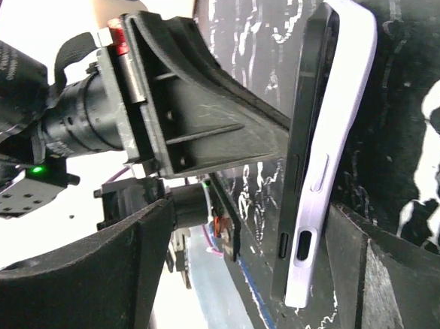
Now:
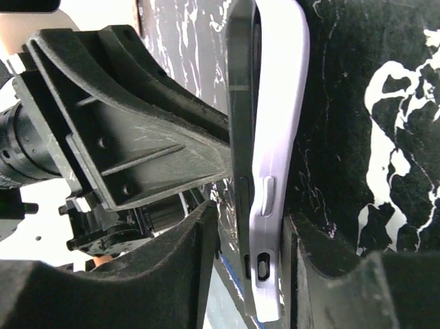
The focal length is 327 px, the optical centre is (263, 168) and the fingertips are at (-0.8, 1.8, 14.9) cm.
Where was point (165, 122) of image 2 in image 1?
[231, 102]
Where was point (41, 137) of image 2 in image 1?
[110, 106]
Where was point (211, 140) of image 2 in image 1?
[269, 122]
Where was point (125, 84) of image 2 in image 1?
[196, 67]
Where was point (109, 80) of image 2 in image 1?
[185, 61]
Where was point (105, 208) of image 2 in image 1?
[163, 176]
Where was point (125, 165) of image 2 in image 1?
[188, 137]
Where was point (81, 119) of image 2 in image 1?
[157, 91]
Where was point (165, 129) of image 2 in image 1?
[229, 109]
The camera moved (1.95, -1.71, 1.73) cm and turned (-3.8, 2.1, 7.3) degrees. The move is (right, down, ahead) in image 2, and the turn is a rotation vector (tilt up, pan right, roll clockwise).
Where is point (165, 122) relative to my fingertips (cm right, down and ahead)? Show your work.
Match in image 1: (231, 102)
Lens distortion: small
Without the rotation = (231, 102) rotated by (3.8, -2.1, -7.3) degrees = (209, 84)
Shift in x = 209 - 165 = 44 px
Pixels from centre = 209 - 263 = -54 px
Depth = (focal length * move right - pixels from centre * move ahead) / shift = (327 * 1.95 - (-54) * 1.73) / 44 = (637.65 - (-93.42)) / 44 = 731.07 / 44 = 16.6 cm
Right of the camera = (x - centre x) * depth / focal length = (165 - 263) * 16.6 / 327 = -5.0 cm
Down from the camera = (y - centre y) * depth / focal length = (122 - 168) * 16.6 / 327 = -2.3 cm
From the fingertips = (right, down, depth) - fingertips = (-5.0, -2.3, 16.6) - (-0.8, 1.8, 14.9) = (-4.2, -4.1, 1.7) cm
Between the fingers? no
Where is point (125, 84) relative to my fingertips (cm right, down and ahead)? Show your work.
Match in image 1: (196, 67)
Lens distortion: small
Without the rotation = (196, 67) rotated by (3.8, -2.1, -7.3) degrees = (168, 52)
Shift in x = 168 - 125 = 43 px
Pixels from centre = 168 - 263 = -95 px
Depth = (focal length * move right - pixels from centre * move ahead) / shift = (327 * 1.95 - (-95) * 1.73) / 43 = (637.65 - (-164.35)) / 43 = 802 / 43 = 18.7 cm
Right of the camera = (x - centre x) * depth / focal length = (125 - 263) * 18.7 / 327 = -7.9 cm
Down from the camera = (y - centre y) * depth / focal length = (84 - 168) * 18.7 / 327 = -4.8 cm
From the fingertips = (right, down, depth) - fingertips = (-7.9, -4.8, 18.7) - (-0.8, 1.8, 14.9) = (-7.1, -6.6, 3.8) cm
Between the fingers? no
